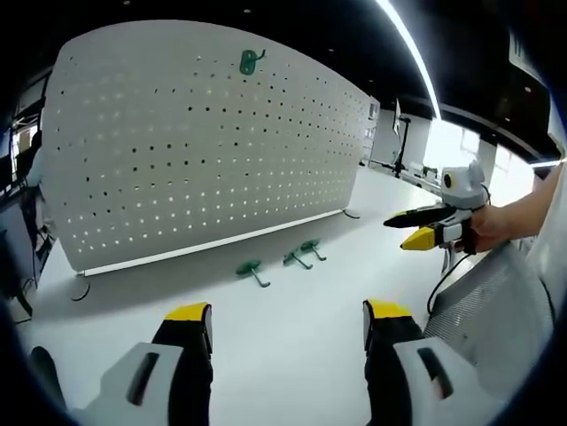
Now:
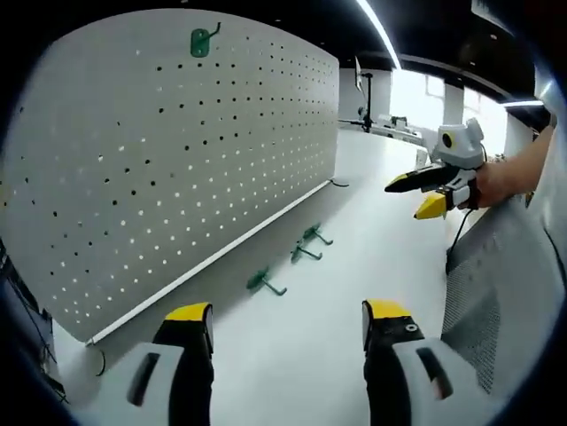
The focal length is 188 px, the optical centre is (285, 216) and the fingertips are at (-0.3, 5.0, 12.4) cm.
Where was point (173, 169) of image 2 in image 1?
[190, 158]
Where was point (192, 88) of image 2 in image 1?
[234, 98]
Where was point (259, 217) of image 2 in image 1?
[257, 224]
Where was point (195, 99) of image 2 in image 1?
[233, 108]
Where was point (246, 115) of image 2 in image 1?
[275, 131]
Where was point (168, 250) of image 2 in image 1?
[166, 224]
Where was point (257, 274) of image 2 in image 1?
[249, 264]
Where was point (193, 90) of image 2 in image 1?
[234, 99]
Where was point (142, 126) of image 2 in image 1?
[174, 117]
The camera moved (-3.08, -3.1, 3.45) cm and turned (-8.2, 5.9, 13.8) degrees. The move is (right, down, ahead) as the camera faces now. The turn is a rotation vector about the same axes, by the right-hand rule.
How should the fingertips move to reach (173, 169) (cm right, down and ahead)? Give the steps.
In image 1: (190, 158)
Lens distortion: too large to triangulate
Depth by eye ≈ 18.6 cm
Right of the camera ≈ -13.2 cm
Down from the camera ≈ -5.6 cm
Offset = (right, down, depth) − fingertips = (-13.2, -5.6, 18.6) − (-0.3, 5.0, 12.4) = (-12.9, -10.6, 6.2) cm
Between the fingers? no
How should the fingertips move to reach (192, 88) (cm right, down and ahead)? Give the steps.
In image 1: (234, 98)
Lens distortion: too large to triangulate
Depth by eye ≈ 16.1 cm
Right of the camera ≈ -10.9 cm
Down from the camera ≈ -15.0 cm
Offset = (right, down, depth) − fingertips = (-10.9, -15.0, 16.1) − (-0.3, 5.0, 12.4) = (-10.6, -20.0, 3.7) cm
Between the fingers? no
